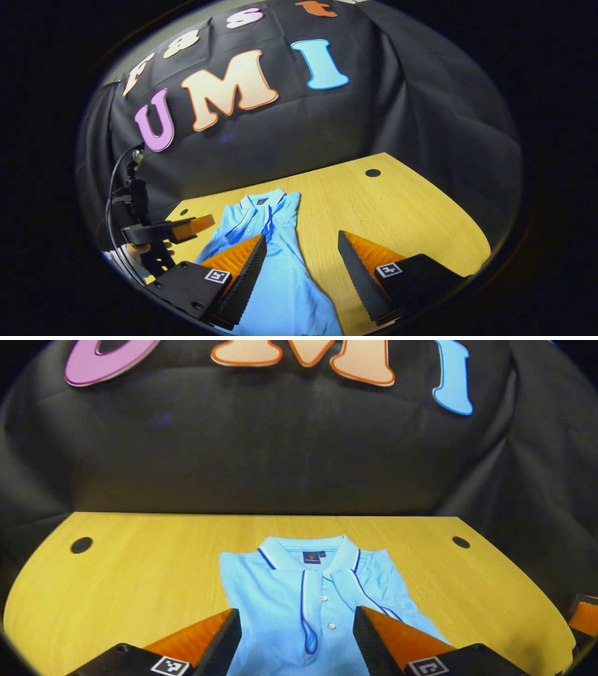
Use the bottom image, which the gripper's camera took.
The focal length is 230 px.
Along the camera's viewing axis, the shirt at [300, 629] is 8 inches out.
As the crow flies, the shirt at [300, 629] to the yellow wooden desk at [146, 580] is 8 inches.
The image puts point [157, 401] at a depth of 11 inches.
